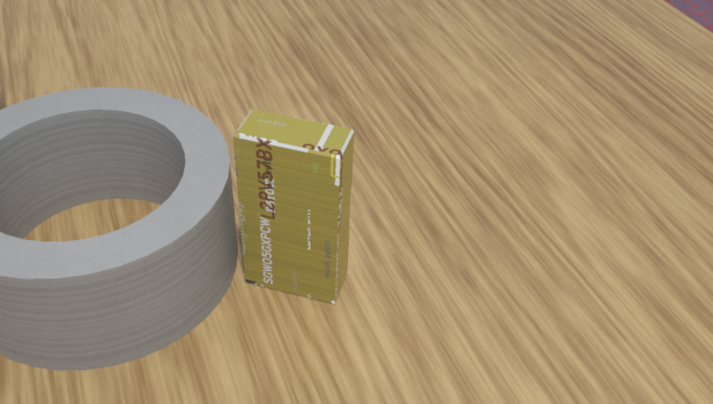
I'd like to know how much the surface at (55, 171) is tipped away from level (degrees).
90 deg
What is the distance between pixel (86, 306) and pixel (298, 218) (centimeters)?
7.7 cm
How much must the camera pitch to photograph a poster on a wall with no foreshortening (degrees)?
42 deg
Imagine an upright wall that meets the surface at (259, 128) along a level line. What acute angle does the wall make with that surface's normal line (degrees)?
0 deg
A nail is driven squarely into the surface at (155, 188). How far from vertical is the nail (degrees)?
90 deg
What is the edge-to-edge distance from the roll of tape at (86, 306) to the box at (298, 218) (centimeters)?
0.6 cm
